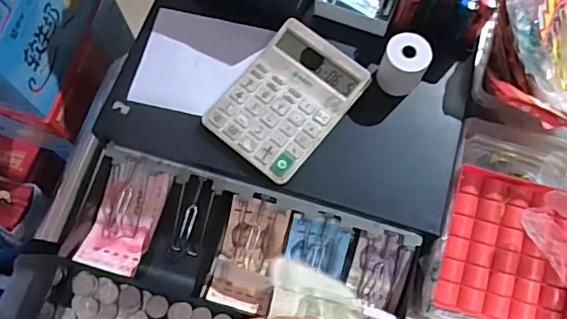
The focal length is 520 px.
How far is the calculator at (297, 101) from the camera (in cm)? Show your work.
Edges: (333, 45), (239, 155)
Real span ≈ 16.0 cm
Span in the image = √((333 - 239)² + (155 - 45)²) = 145 px
Depth = focal length × real span / span in the image = 520 × 16.0 / 145 = 57.4 cm
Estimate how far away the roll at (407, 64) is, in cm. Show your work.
Edges: (419, 34), (388, 95)
Real span ≈ 7.6 cm
Span in the image = √((419 - 388)² + (95 - 34)²) = 68 px
Depth = focal length × real span / span in the image = 520 × 7.6 / 68 = 58.1 cm
